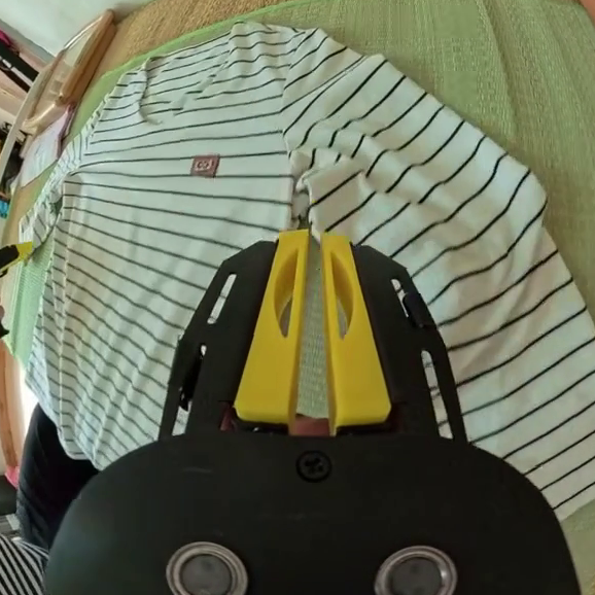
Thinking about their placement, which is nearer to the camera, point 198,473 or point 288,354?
point 198,473

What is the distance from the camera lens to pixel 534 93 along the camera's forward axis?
0.151 m

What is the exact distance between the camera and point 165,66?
1.125 feet

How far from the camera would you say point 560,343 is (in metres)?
0.155

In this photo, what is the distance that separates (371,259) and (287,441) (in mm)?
67

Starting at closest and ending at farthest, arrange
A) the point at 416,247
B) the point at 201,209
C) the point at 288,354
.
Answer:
the point at 288,354, the point at 416,247, the point at 201,209

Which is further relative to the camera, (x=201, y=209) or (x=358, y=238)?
(x=201, y=209)

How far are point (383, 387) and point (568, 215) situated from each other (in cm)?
20.9

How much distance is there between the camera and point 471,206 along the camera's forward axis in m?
0.179

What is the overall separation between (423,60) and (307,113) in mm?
128

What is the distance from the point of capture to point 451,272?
0.608ft

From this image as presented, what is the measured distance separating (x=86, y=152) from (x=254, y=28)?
378 millimetres

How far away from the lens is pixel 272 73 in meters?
0.258

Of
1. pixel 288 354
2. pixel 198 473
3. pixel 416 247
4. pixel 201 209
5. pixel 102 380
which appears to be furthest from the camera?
pixel 102 380

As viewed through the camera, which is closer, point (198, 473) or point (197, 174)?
point (198, 473)

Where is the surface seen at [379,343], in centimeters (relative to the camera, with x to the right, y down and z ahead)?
(2.2, 1.3, 7.6)

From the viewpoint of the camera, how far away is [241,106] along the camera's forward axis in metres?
0.272

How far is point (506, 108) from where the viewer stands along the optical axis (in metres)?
0.162

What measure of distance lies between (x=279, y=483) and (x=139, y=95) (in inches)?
21.33

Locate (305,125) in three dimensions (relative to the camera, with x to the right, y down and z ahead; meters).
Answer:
(0.006, -0.161, 0.239)

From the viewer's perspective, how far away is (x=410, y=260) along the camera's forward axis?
7.80 inches

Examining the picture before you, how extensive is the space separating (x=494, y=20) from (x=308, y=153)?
0.831 ft

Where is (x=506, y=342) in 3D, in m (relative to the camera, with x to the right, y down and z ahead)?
(0.145, 0.038, 0.171)
